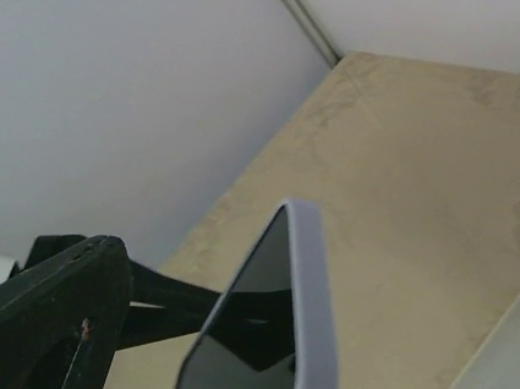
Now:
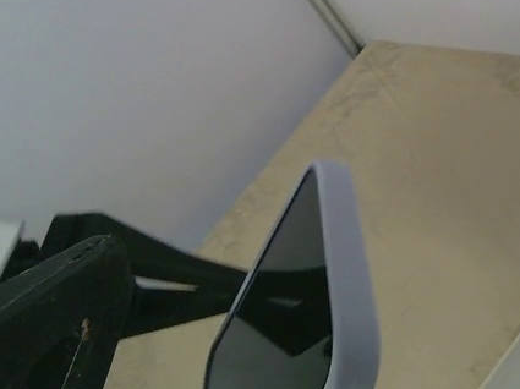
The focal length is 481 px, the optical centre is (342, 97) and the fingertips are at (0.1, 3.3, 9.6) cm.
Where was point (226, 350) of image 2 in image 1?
[197, 366]
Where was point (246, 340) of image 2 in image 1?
[216, 356]
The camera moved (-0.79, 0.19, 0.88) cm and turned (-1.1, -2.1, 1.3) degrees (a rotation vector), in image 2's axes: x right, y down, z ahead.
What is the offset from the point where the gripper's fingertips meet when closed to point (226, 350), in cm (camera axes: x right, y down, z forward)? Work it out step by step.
In image 1: (197, 366)
Lens distortion: small
With the camera's turn undone = (197, 366) rotated by (1.1, 2.1, -1.3) degrees = (223, 354)
Parallax in y = 354 − 350 = 4 px, too small to triangulate
Depth ≈ 19.9 cm
Right of the camera = (x − centre x) × depth / focal length = (226 − 342) × 19.9 / 481 = -4.8 cm
Down from the camera = (y − centre y) × depth / focal length = (350 − 97) × 19.9 / 481 = 10.5 cm
Offset = (right, down, depth) − fingertips = (-4.8, 10.5, 19.9) − (0.1, 3.3, 9.6) = (-4.9, 7.2, 10.3) cm
Between the fingers? no
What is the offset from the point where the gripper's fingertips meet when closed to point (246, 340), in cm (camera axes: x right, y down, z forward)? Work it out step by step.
In image 1: (216, 356)
Lens distortion: small
With the camera's turn undone = (216, 356) rotated by (1.1, 2.1, -1.3) degrees = (242, 345)
Parallax in y = 345 − 340 = 5 px, too small to triangulate
Depth ≈ 17.6 cm
Right of the camera = (x − centre x) × depth / focal length = (246 − 342) × 17.6 / 481 = -3.5 cm
Down from the camera = (y − centre y) × depth / focal length = (340 − 97) × 17.6 / 481 = 8.9 cm
Offset = (right, down, depth) − fingertips = (-3.5, 8.9, 17.6) − (0.1, 3.3, 9.6) = (-3.6, 5.6, 8.0) cm
Between the fingers? no
